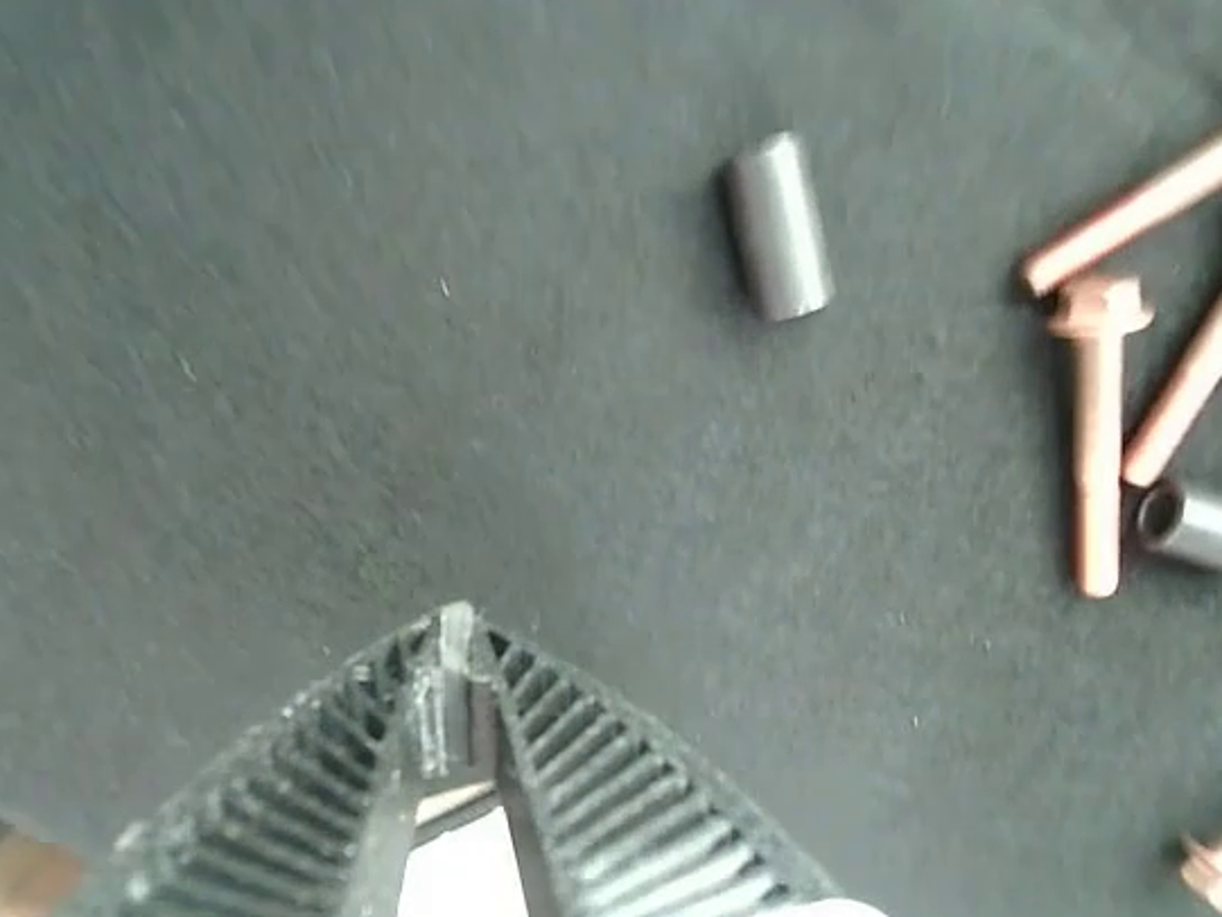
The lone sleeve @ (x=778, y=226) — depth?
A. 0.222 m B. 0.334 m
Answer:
A
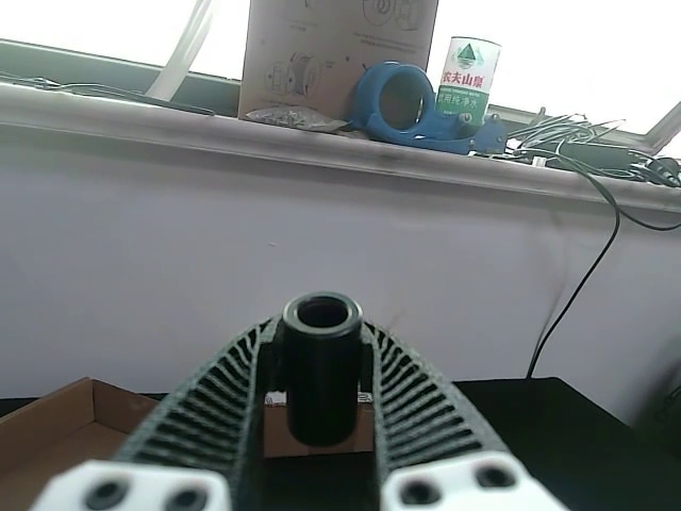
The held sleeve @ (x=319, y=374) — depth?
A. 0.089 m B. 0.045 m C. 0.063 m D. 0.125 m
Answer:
D
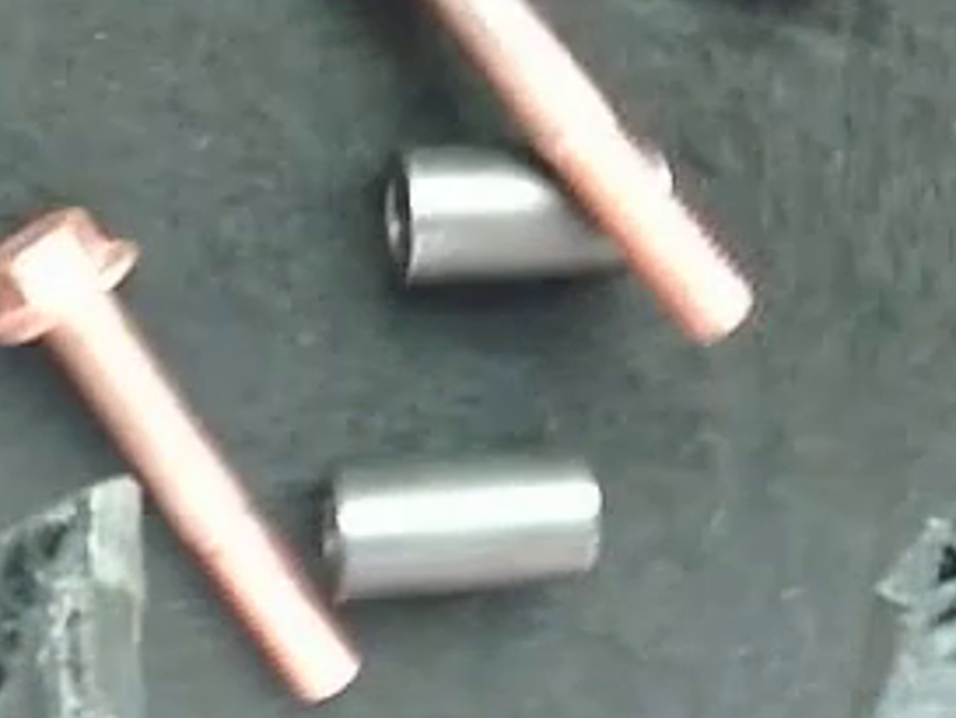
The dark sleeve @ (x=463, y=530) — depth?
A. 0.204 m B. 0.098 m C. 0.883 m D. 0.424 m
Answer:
A
